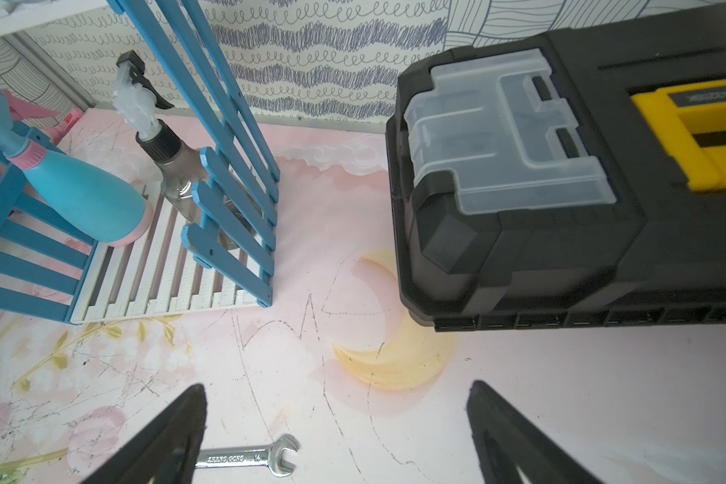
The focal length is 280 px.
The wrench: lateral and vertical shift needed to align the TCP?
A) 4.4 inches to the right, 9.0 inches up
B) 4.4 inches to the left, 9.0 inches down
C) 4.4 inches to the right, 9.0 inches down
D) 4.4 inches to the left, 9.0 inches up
B)
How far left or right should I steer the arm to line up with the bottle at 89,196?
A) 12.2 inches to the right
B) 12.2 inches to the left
B)
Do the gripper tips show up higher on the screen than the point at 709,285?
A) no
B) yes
A)
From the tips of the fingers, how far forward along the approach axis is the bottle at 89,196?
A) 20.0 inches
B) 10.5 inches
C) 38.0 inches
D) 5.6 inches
B)
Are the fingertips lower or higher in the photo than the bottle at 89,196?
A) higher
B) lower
B)
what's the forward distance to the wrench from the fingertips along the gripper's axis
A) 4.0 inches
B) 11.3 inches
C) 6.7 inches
A)
